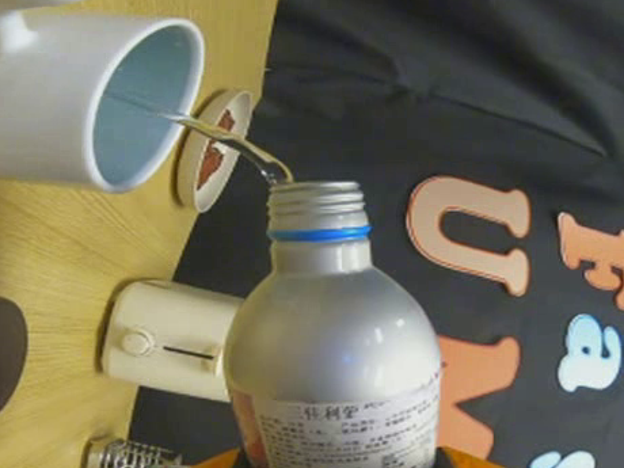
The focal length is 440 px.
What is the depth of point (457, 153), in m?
0.933
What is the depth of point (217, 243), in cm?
76.8
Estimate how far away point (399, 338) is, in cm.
10.9
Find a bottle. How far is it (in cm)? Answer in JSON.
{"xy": [328, 346], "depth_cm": 10.4}
